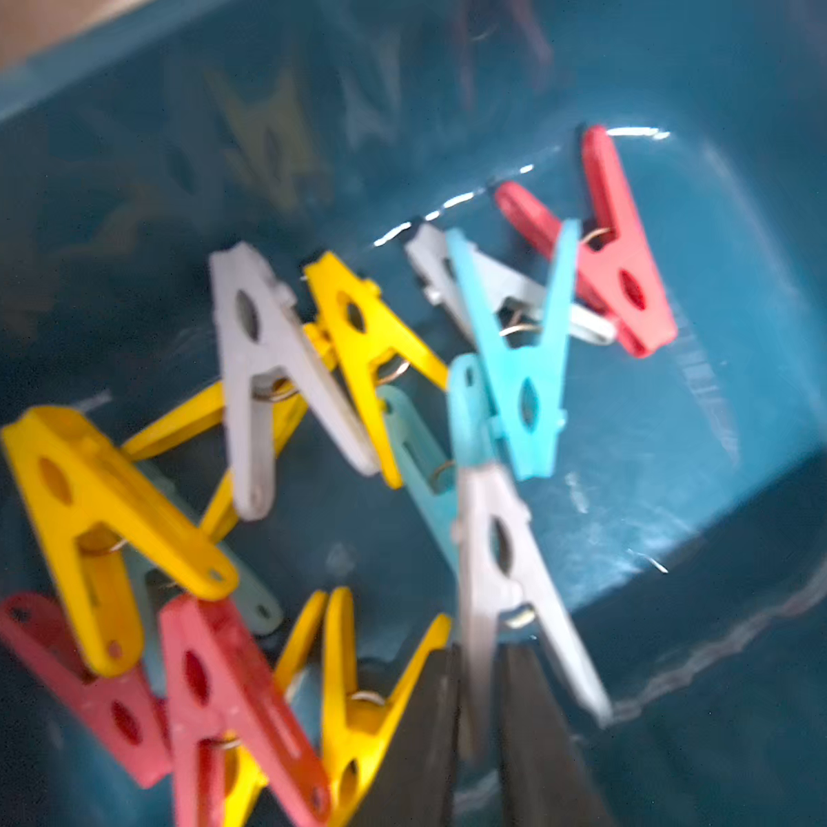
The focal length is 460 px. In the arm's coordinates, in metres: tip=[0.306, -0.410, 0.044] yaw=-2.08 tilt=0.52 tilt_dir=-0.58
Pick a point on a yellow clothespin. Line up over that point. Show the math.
Yellow clothespin: pixel (368, 334)
Spot straight below the gripper: (473, 671)
Gap right in the image ≈ -0.025 m
Gap up in the image ≈ 0.069 m
Image right, in the arm's axes = (cos(yaw), sin(yaw)) = (cos(-2.08), sin(-2.08)) = (-0.487, -0.873)
Image up, in the arm's axes = (-sin(yaw), cos(yaw)) = (0.873, -0.487)
Move = gap right · image right + gap up · image up = -0.025 · (-0.487, -0.873) + 0.069 · (0.873, -0.487) = (0.072, -0.012) m
Target = tip + move = (0.306, -0.410) + (0.072, -0.012) = (0.378, -0.422) m
Length of the move = √(0.072² + (-0.012)²) = 0.073 m
Lined up before moving (within 0.02 m)? 0.073 ≥ 0.02, so no
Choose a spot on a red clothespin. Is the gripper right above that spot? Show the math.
Red clothespin: pixel (621, 288)
Spot straight below the gripper: (473, 671)
Gap right in the image ≈ 0.041 m
Gap up in the image ≈ 0.081 m
Image right, in the arm's axes = (cos(yaw), sin(yaw)) = (cos(-2.08), sin(-2.08)) = (-0.487, -0.873)
Image up, in the arm's axes = (-sin(yaw), cos(yaw)) = (0.873, -0.487)
Move = gap right · image right + gap up · image up = 0.041 · (-0.487, -0.873) + 0.081 · (0.873, -0.487) = (0.051, -0.075) m
Target = tip + move = (0.306, -0.410) + (0.051, -0.075) = (0.357, -0.485) m
Length of the move = √(0.051² + (-0.075)²) = 0.091 m
Lined up (within 0.02 m)? 0.091 ≥ 0.02, so no
